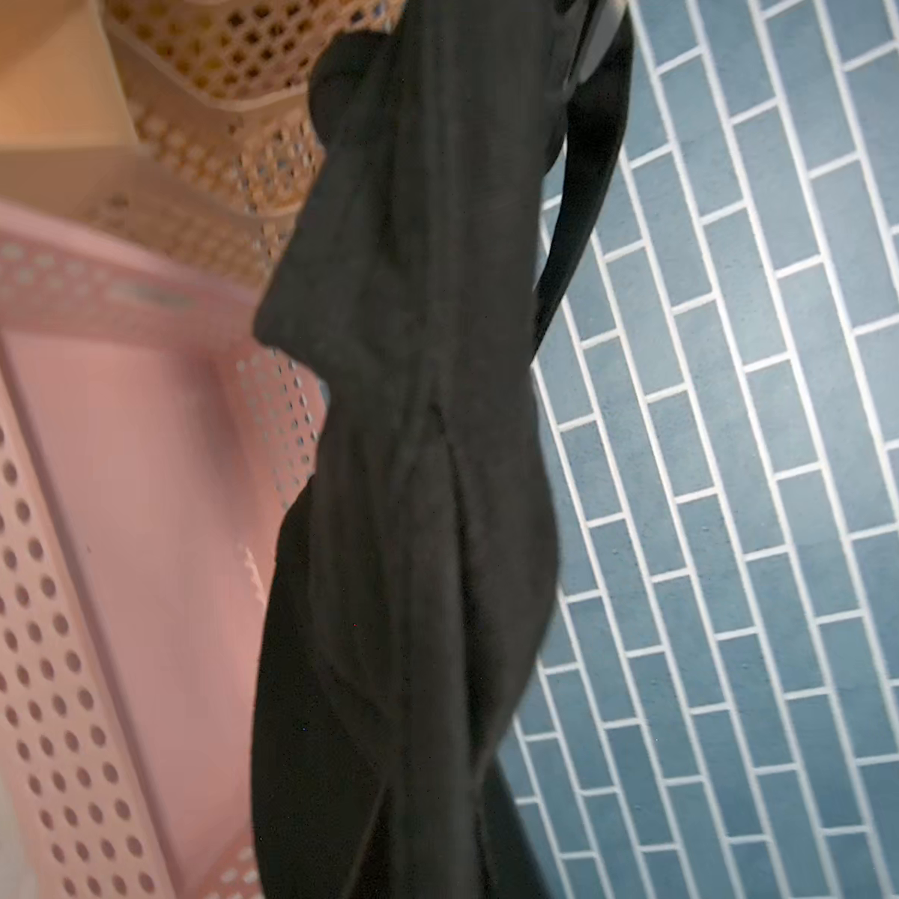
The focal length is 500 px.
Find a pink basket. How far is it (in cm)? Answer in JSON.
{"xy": [102, 432], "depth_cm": 32.2}
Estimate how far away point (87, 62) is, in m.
0.316
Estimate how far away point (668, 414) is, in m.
0.466
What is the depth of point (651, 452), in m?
0.474
